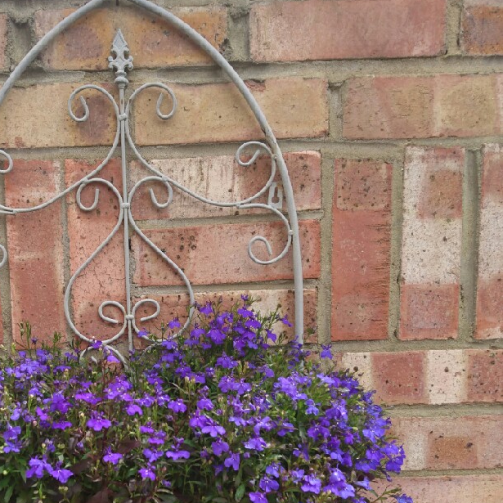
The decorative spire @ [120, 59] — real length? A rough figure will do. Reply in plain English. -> Roughly 66 mm at its longest.
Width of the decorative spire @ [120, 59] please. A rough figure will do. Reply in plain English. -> That'd be about 27 mm.
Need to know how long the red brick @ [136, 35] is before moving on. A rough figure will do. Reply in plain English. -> around 218 mm
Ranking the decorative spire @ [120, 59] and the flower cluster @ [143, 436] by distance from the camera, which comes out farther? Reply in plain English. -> It's the decorative spire.
